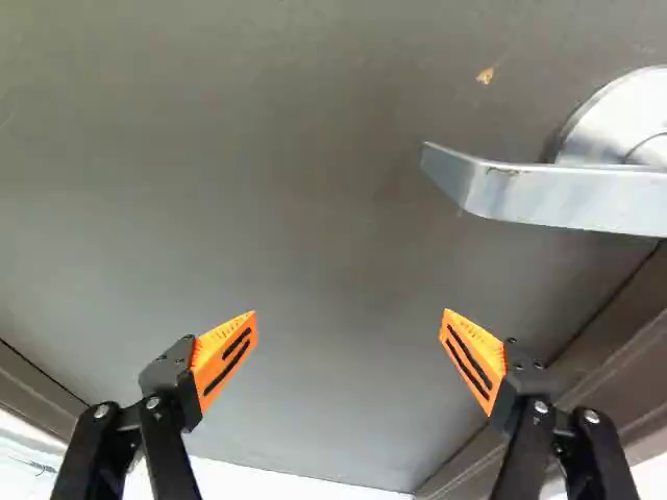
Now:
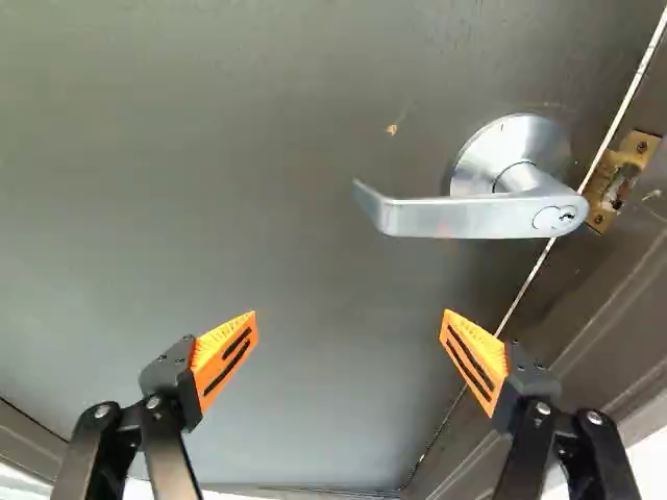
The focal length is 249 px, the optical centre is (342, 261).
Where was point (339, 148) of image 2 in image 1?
[419, 105]
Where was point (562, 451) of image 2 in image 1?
on the gripper
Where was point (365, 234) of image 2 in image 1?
[431, 210]
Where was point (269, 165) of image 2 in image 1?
[335, 125]
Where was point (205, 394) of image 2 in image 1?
on the gripper
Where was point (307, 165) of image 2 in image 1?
[379, 125]
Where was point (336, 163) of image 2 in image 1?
[412, 123]
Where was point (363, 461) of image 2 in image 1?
[386, 458]
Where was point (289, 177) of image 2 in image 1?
[356, 140]
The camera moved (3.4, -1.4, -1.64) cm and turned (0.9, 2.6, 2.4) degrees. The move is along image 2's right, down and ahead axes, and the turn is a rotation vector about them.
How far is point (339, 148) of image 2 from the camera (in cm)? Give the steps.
In image 1: (419, 105)
Lens distortion: small
With the camera's turn undone = (419, 105) rotated by (-0.9, -2.6, -2.4) degrees = (400, 109)
Parallax in x = 400 - 339 = 61 px
Pixels from centre = 400 - 342 = 58 px
Depth = (focal length × move right - pixels from centre × move ahead) / parallax = (249 × 3.4 - 58 × (-1.64)) / 61 = (846.6 - (-95.12)) / 61 = 941.72 / 61 = 15.4 cm
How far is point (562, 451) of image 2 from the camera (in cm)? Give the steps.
In image 1: it moves with the camera, so can't triangulate
Estimated depth ≈ 10.2 cm
